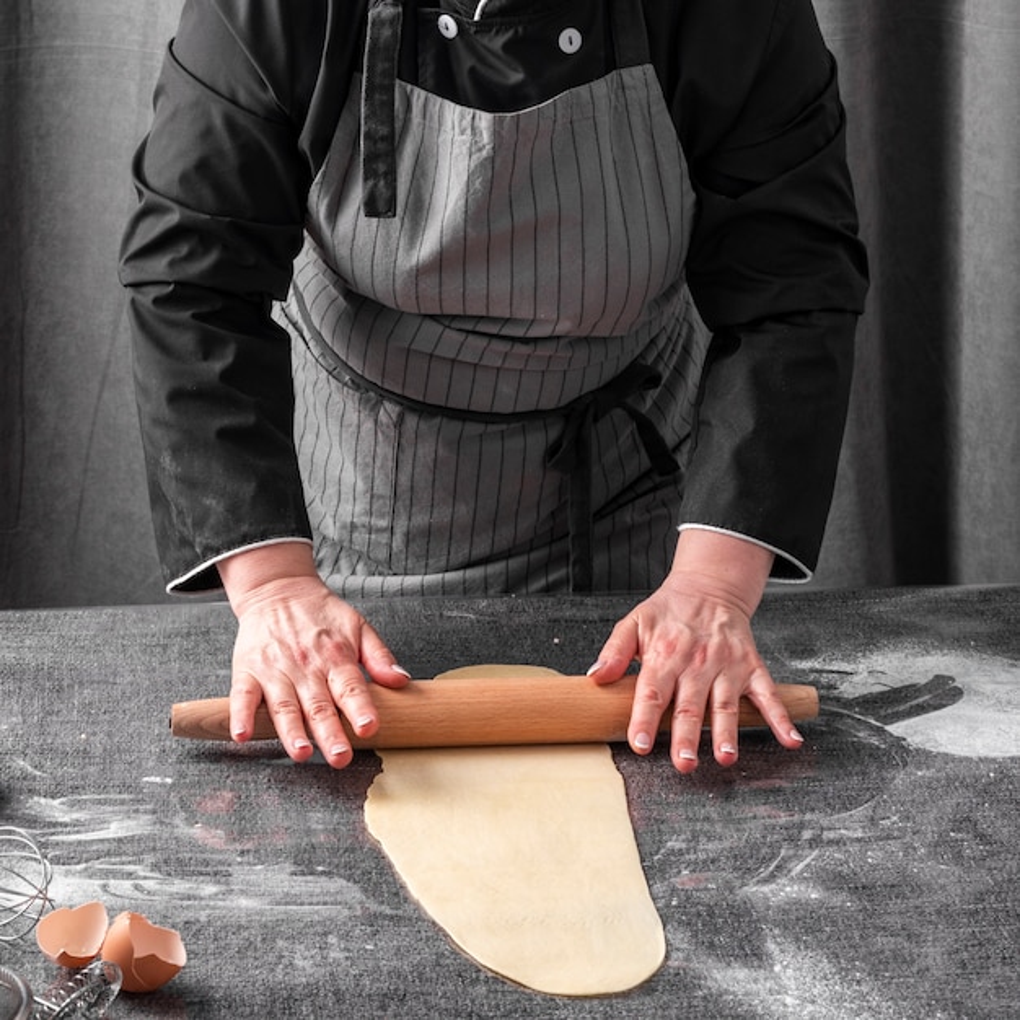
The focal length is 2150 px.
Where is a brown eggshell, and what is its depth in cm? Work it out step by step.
Location: (144, 952)
Edges: (109, 926), (175, 975)
Size in the image = √((175 − 109)² + (975 − 926)²) = 82 px
Physical size ≈ 4.9 cm
Distance = focal length × physical size ÷ size in the image = 2150 × 4.9 ÷ 82 = 128.5 cm
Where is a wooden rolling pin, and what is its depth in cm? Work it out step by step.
Location: (488, 711)
Edges: (170, 721), (815, 701)
Size in the image = √((815 − 170)² + (721 − 701)²) = 645 px
Physical size ≈ 45.9 cm
Distance = focal length × physical size ÷ size in the image = 2150 × 45.9 ÷ 645 = 153.0 cm
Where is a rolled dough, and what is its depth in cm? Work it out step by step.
Location: (522, 859)
Edges: (378, 751), (655, 970)
Size in the image = √((655 − 378)² + (970 − 751)²) = 353 px
Physical size ≈ 23.2 cm
Distance = focal length × physical size ÷ size in the image = 2150 × 23.2 ÷ 353 = 141.3 cm
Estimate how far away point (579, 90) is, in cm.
163.7
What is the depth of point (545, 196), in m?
1.654
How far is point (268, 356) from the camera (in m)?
1.656
